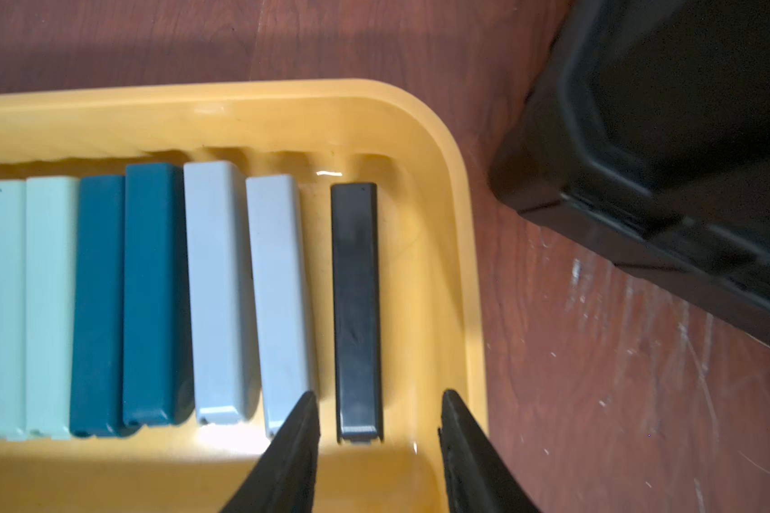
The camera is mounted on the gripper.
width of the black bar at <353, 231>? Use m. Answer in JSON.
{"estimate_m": 0.027}
